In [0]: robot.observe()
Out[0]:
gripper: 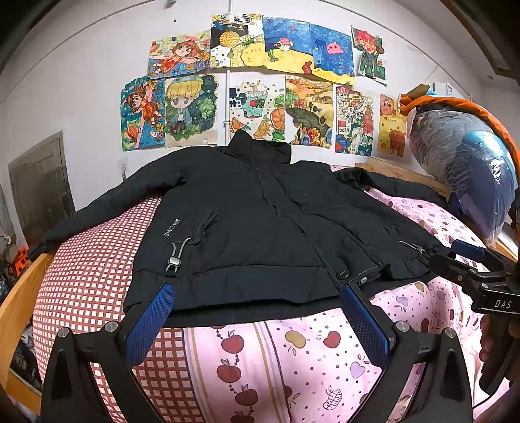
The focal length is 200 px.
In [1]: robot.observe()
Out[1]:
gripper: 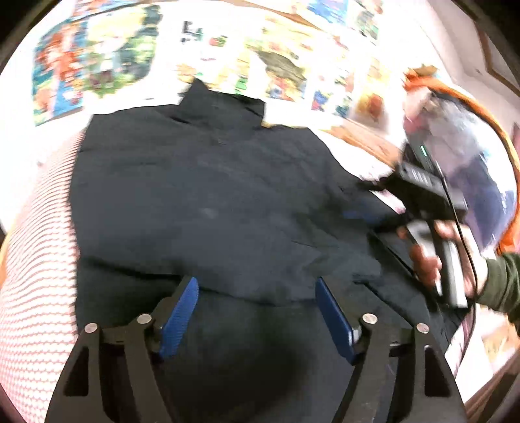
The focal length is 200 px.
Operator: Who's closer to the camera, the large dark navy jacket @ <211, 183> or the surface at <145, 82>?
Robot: The large dark navy jacket @ <211, 183>
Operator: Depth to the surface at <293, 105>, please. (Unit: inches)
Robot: Approximately 27.2 inches
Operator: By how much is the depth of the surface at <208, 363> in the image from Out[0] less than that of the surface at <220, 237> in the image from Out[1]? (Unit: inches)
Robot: 4.0 inches
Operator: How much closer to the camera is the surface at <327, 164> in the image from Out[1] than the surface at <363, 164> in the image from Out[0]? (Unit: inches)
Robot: 20.1 inches
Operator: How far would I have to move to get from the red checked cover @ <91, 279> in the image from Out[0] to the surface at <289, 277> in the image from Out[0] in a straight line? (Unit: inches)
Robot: Approximately 8.9 inches
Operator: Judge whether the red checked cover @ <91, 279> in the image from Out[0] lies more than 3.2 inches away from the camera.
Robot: Yes
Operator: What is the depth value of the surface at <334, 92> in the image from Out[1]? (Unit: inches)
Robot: Approximately 27.5 inches
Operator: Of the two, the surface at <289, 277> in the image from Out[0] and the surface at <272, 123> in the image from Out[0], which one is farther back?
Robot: The surface at <272, 123> in the image from Out[0]
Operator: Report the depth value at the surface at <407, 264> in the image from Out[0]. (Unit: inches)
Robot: Approximately 8.8 inches
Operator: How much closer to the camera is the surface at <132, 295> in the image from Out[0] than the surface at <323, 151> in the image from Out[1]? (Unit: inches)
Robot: 11.6 inches
